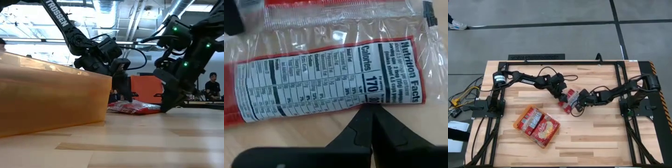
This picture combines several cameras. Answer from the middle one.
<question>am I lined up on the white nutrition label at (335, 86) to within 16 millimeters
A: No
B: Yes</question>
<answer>A</answer>
